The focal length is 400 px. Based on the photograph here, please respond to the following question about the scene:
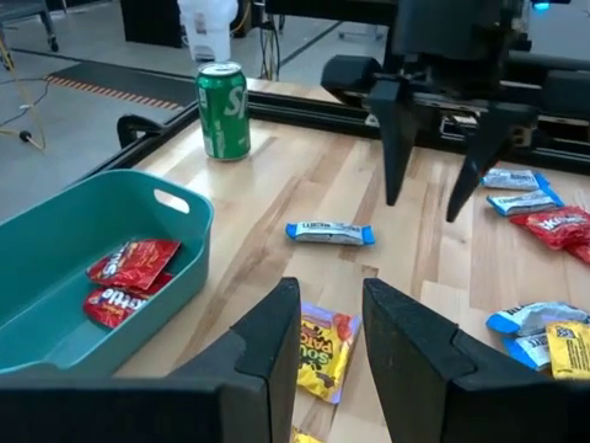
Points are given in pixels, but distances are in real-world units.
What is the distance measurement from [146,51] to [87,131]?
1.653m

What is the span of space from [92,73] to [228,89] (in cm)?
351.5

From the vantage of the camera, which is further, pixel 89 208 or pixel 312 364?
pixel 89 208

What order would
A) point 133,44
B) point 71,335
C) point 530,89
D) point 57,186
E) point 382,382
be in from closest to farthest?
1. point 382,382
2. point 530,89
3. point 71,335
4. point 57,186
5. point 133,44

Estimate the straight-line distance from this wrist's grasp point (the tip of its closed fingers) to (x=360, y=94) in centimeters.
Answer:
22.3

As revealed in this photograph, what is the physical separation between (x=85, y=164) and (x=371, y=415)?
238.9 cm

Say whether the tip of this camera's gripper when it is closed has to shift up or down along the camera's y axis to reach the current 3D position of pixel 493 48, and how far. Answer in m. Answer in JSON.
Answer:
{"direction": "up", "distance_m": 0.121}

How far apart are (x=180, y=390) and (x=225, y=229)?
1.375ft

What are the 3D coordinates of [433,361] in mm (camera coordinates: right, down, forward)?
(22, 22, 64)

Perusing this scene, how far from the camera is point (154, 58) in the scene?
3.702m

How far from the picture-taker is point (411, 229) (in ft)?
1.474

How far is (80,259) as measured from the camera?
15.32 inches

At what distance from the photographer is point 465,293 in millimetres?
376

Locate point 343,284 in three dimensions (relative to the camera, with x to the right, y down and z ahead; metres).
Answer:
(0.047, 0.061, 0.384)

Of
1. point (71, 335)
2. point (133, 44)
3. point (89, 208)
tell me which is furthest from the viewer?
point (133, 44)

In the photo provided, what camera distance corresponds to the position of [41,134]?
253.7cm

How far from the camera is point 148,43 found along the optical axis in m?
4.038

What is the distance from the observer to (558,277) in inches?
15.45

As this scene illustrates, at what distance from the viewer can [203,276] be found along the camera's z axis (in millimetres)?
364

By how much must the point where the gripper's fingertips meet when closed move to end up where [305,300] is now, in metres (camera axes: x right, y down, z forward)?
(-0.001, 0.053, 0.259)

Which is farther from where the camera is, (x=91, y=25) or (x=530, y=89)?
(x=91, y=25)

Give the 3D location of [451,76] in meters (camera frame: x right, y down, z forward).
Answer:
(0.102, -0.094, 0.258)

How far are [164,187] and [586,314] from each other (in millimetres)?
394

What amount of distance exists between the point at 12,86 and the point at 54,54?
80.0 centimetres

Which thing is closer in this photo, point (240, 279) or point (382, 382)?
point (382, 382)

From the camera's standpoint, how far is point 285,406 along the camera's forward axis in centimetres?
7.5

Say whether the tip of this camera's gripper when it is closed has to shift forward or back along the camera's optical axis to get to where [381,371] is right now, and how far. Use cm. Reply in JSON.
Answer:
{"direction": "back", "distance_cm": 2.1}
